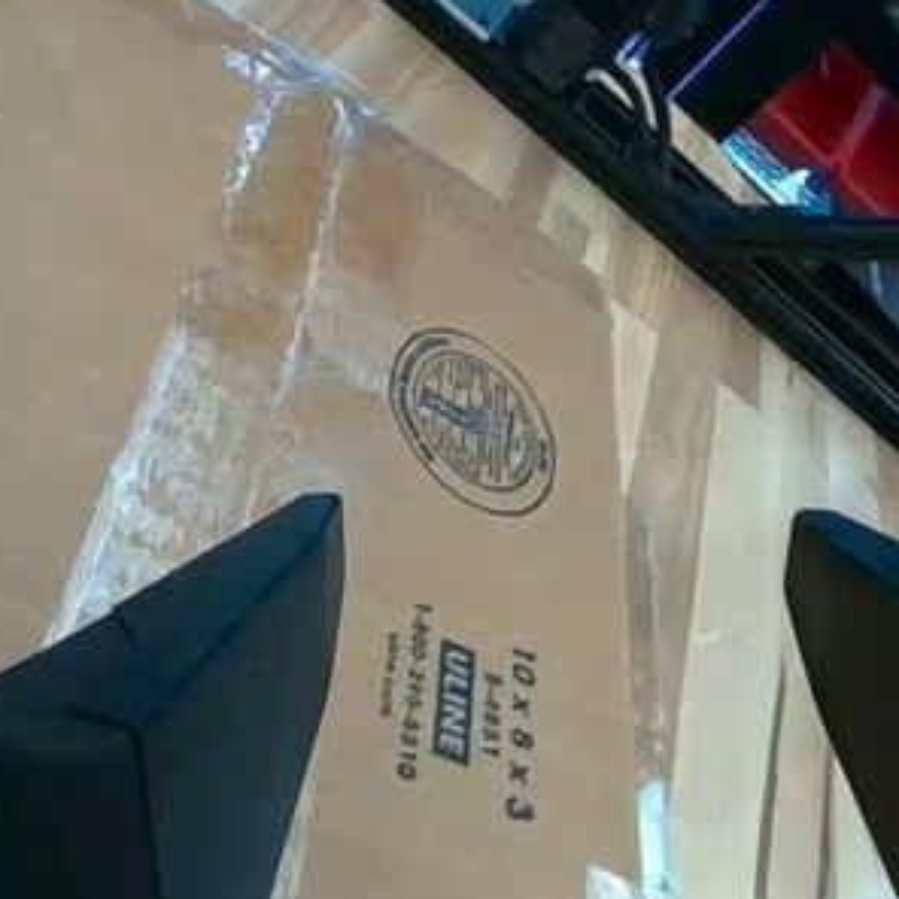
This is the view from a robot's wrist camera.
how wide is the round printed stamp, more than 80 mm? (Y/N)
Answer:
N
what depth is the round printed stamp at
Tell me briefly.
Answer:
The distance from the camera to the round printed stamp is 257 mm.
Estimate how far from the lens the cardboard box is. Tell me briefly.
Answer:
The z-distance from the camera to the cardboard box is 191 mm.
